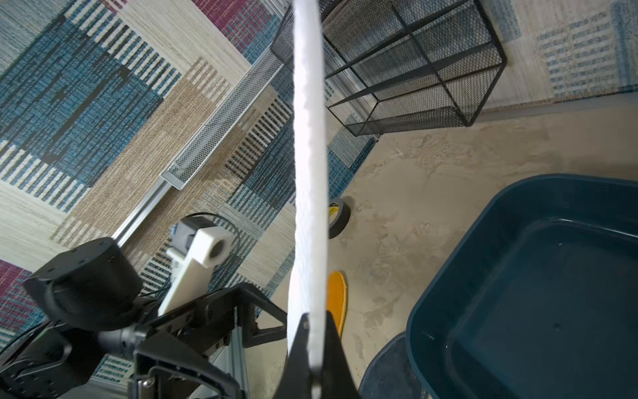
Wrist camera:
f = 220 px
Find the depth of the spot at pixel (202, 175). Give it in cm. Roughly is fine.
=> roughly 60 centimeters
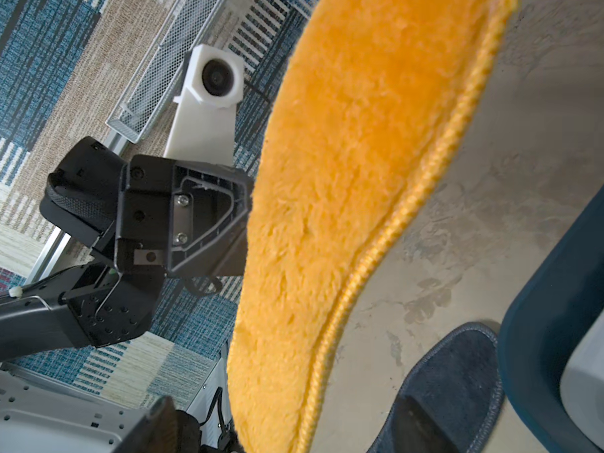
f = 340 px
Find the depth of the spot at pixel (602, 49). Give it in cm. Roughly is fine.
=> roughly 33 centimeters
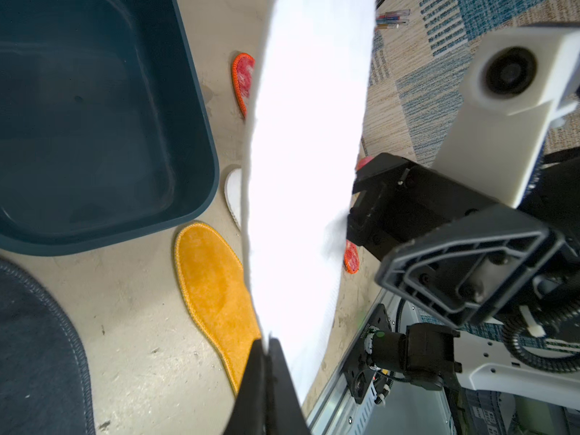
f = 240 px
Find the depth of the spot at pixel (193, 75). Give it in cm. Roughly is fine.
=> roughly 22 centimeters
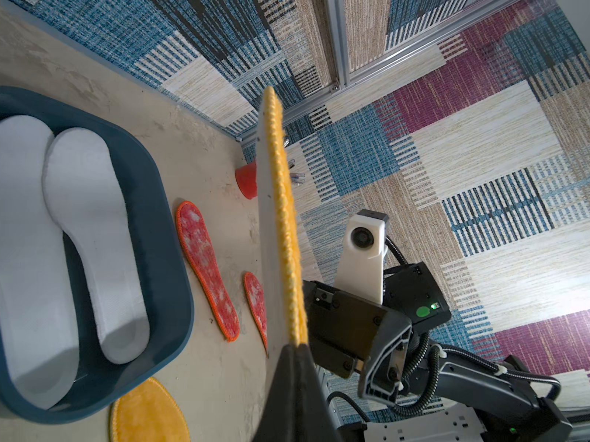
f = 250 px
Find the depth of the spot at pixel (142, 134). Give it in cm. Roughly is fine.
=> roughly 40 centimeters
